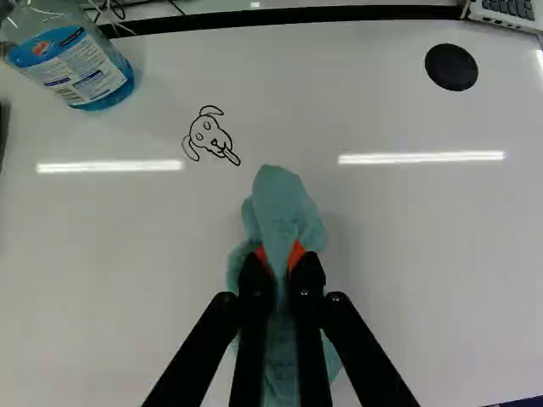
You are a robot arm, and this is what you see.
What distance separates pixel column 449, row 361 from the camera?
26.6 centimeters
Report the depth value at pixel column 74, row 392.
25.9 centimeters
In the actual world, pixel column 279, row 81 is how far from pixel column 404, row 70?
20.5 centimeters
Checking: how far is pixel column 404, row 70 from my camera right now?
32.6 centimeters
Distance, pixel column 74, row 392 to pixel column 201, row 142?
39.4 centimeters
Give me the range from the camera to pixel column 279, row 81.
32.3 centimeters
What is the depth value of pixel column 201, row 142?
31.3 centimeters
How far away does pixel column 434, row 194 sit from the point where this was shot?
29.9 centimeters
